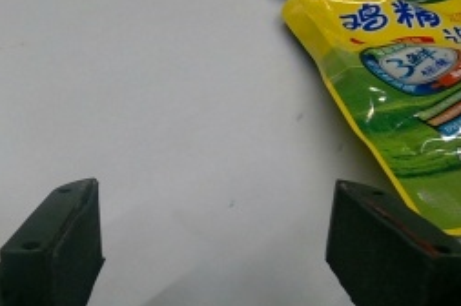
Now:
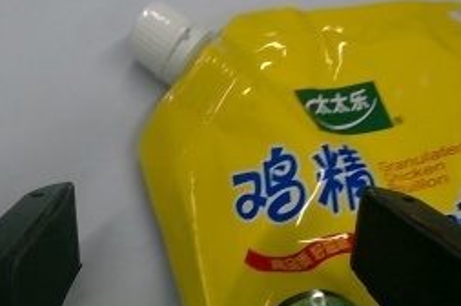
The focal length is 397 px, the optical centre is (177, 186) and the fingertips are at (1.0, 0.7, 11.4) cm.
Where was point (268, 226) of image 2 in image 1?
[364, 32]
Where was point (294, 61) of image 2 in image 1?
out of view
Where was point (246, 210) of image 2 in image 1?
[349, 27]
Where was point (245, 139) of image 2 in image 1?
[344, 1]
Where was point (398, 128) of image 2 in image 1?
out of view
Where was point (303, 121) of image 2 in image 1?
out of view
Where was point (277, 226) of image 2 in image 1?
[370, 32]
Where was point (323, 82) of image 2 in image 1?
out of view
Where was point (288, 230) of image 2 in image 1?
[378, 33]
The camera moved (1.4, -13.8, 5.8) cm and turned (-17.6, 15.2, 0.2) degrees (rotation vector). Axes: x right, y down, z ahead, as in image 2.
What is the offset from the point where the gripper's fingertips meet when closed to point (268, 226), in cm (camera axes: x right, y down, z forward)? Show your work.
Same point in image 1: (364, 32)
Lens distortion: small
With the camera's turn undone = (364, 32) rotated by (17.6, -15.2, -0.2) degrees = (267, -110)
Shift in y = -110 - 226 = -336 px
Pixels from centre = -110 - 186 = -296 px
Depth = (focal length * move down - pixels from centre * move ahead) / shift = (397 * (-13.8) - (-296) * 5.8) / (-336) = (-5478.6 - (-1716.8)) / (-336) = -3761.8 / (-336) = 11.2 cm
Right of the camera = (x - centre x) * depth / focal length = (268 - 177) * 11.2 / 397 = 2.6 cm
Down from the camera = (y - centre y) * depth / focal length = (226 - 186) * 11.2 / 397 = 1.1 cm
From the fingertips = (right, down, depth) - fingertips = (2.6, 1.1, 11.2) - (1.0, 0.7, 11.4) = (1.6, 0.4, -0.2) cm
Is that point where the fingertips would close? yes
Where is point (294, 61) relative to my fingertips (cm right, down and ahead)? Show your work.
Same point in image 1: out of view, so can't triangulate
Depth ~ 13.6 cm
Right of the camera = (x - centre x) * depth / focal length = (294 - 177) * 13.6 / 397 = 4.0 cm
Down from the camera = (y - centre y) * depth / focal length = (61 - 186) * 13.6 / 397 = -4.3 cm
From the fingertips = (right, down, depth) - fingertips = (4.0, -4.3, 13.6) - (1.0, 0.7, 11.4) = (3.0, -5.0, 2.2) cm
Is that point where the fingertips would close? no
